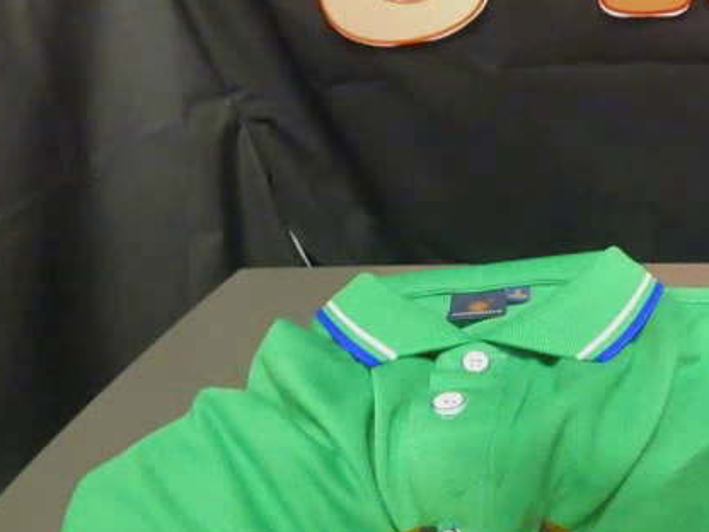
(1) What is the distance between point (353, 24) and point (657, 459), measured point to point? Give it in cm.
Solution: Roughly 90.3 cm in a straight line.
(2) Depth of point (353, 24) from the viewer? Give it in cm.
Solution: Point (353, 24) sits about 86.3 cm away.
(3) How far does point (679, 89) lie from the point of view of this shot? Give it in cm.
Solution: 67.4 cm from the camera.
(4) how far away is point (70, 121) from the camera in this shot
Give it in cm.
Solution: About 82.2 cm.
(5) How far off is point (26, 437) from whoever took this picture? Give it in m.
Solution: About 0.789 m from the camera.
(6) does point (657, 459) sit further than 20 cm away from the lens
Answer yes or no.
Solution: no
